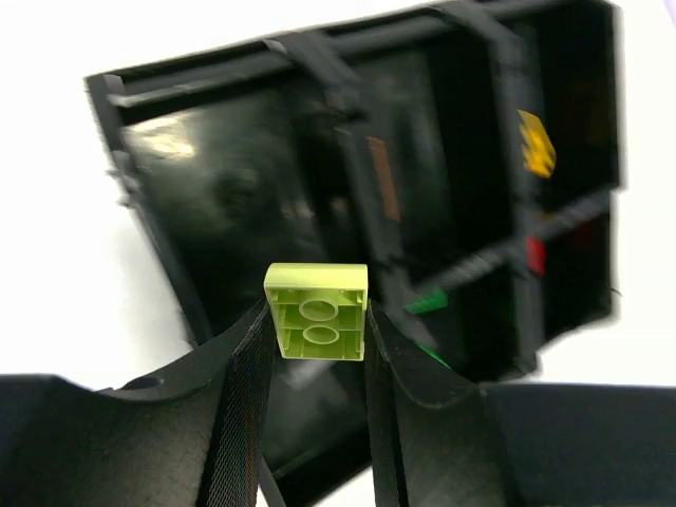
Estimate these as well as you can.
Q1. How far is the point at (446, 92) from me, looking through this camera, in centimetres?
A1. 31.1 centimetres, roughly.

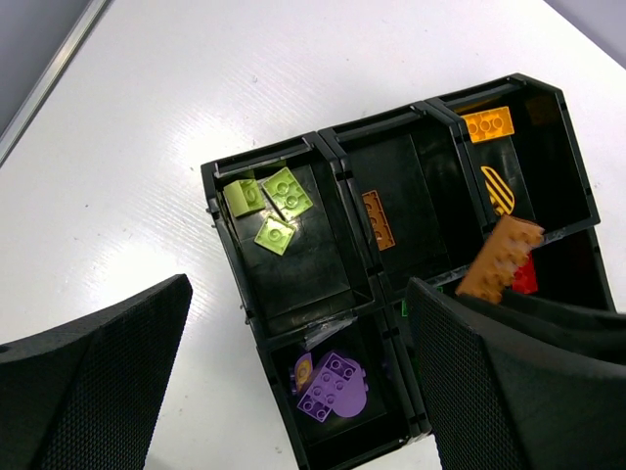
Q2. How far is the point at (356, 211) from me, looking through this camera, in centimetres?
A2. 34.4 centimetres, roughly.

